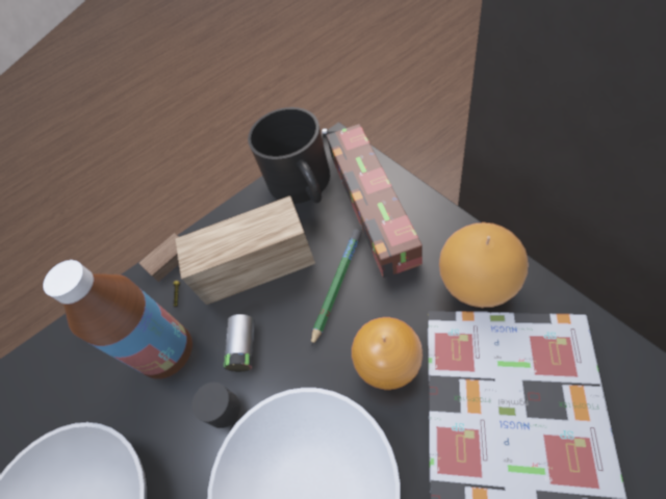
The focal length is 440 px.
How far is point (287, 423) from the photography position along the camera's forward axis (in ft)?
1.260

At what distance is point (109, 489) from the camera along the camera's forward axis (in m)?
0.389

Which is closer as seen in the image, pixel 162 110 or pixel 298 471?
pixel 298 471

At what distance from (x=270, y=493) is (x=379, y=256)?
230mm

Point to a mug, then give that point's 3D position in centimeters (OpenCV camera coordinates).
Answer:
[285,140], at (-6.0, -13.8, 55.4)

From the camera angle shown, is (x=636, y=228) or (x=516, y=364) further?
(x=636, y=228)

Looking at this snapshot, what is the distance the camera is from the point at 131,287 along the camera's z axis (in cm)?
36.8

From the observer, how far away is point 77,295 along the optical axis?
0.326 m

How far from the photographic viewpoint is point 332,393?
0.367 m

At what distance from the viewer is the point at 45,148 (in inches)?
80.96

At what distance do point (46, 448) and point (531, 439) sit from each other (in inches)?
16.25

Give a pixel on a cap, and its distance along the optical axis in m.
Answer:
(215, 405), 0.385 m

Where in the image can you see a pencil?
(335, 285)

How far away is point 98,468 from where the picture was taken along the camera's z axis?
0.398 meters

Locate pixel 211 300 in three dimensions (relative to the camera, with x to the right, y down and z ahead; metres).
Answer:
(-0.132, 0.056, 0.477)

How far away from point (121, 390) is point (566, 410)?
411mm

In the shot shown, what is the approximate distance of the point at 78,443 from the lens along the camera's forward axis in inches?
15.56

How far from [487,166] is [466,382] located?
624 millimetres

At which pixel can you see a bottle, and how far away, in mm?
(120,319), 352 mm

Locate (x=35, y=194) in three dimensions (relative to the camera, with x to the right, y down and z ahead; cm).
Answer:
(-128.0, -23.5, 188.7)

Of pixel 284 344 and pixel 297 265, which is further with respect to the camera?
pixel 297 265
